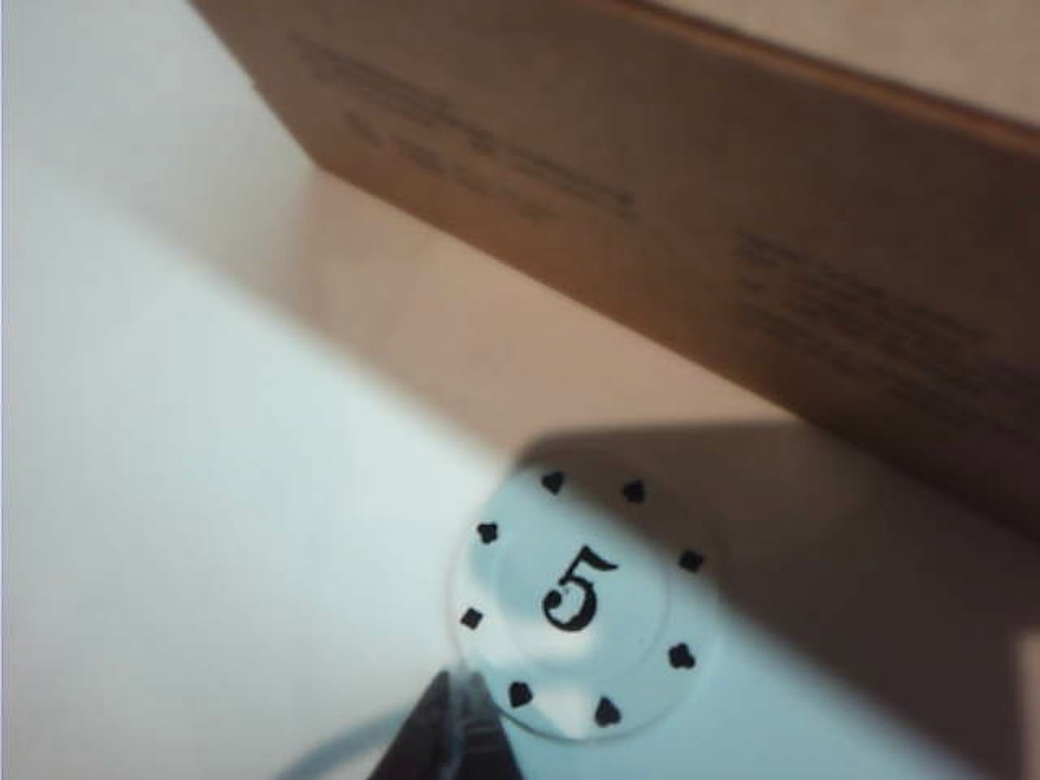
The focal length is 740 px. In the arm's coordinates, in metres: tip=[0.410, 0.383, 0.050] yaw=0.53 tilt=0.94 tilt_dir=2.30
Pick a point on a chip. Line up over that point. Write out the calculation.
Chip: pixel (577, 595)
Going straight down, the gripper lands at: (487, 674)
Gap right in the picture ≈ 0.013 m
Gap up in the picture ≈ 0.011 m
Picture right, in the arm's axes = (cos(yaw), sin(yaw)) = (cos(0.53), sin(0.53)) = (0.863, 0.506)
Picture up, in the arm's axes = (-sin(yaw), cos(yaw)) = (-0.506, 0.863)
Move = gap right × picture right + gap up × picture up = 0.013 × (0.863, 0.506) + 0.011 × (-0.506, 0.863) = (0.006, 0.016) m
Target = tip + move = (0.410, 0.383) + (0.006, 0.016) = (0.416, 0.399) m
Distance to move = √(0.006² + 0.016²) = 0.017 m
Lined up before the move (within 0.02 m)? 0.017 < 0.02, so yes
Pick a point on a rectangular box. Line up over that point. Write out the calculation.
Rectangular box: pixel (732, 246)
Going straight down, the gripper lands at: (487, 674)
Gap right in the picture ≈ 0.038 m
Gap up in the picture ≈ 0.041 m
Picture right, in the arm's axes = (cos(yaw), sin(yaw)) = (cos(0.53), sin(0.53)) = (0.863, 0.506)
Picture up, in the arm's axes = (-sin(yaw), cos(yaw)) = (-0.506, 0.863)
Move = gap right × picture right + gap up × picture up = 0.038 × (0.863, 0.506) + 0.041 × (-0.506, 0.863) = (0.012, 0.055) m
Target = tip + move = (0.410, 0.383) + (0.012, 0.055) = (0.422, 0.438) m
Distance to move = √(0.012² + 0.055²) = 0.056 m
Lined up before the move (within 0.02 m)? 0.056 ≥ 0.02, so no
